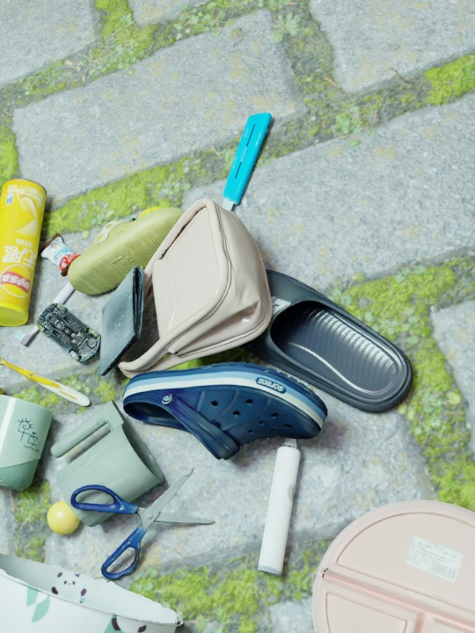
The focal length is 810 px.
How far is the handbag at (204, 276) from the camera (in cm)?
100.2
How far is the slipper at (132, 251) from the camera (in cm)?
109.7
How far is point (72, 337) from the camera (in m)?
1.087
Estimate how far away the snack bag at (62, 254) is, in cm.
116.0
